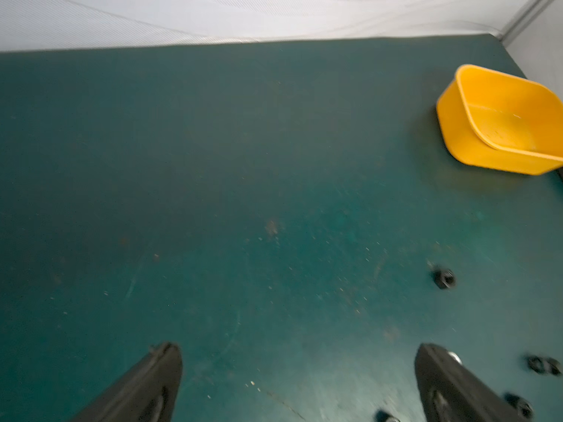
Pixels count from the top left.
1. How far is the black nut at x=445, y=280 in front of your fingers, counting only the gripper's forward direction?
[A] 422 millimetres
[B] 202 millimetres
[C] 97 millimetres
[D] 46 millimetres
[B] 202 millimetres
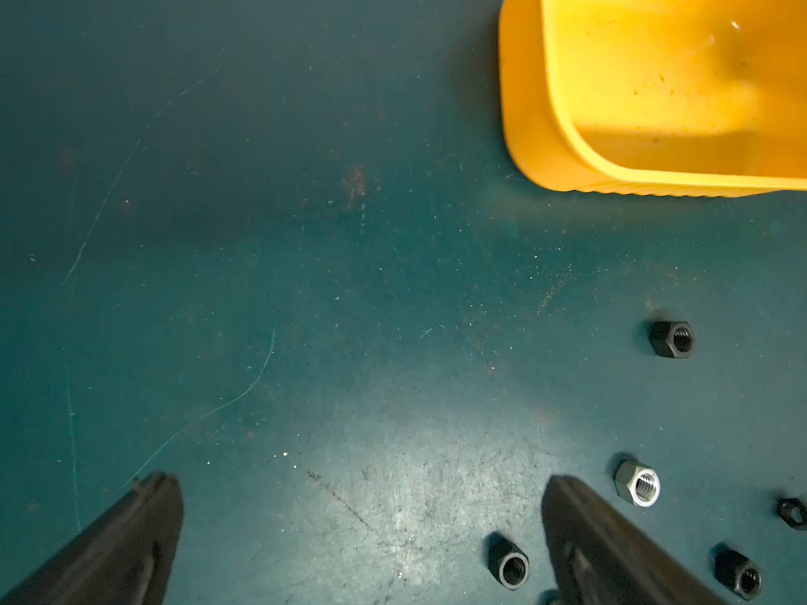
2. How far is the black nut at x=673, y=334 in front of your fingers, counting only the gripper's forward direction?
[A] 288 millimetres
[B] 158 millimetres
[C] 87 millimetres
[B] 158 millimetres
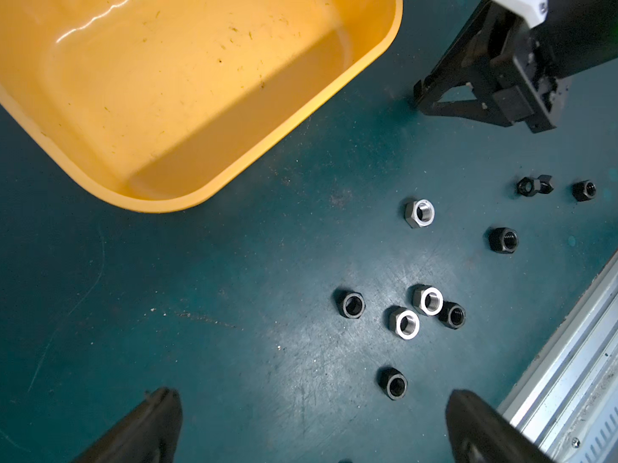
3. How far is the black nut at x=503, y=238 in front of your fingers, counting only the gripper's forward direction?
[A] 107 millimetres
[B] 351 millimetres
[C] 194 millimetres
[C] 194 millimetres
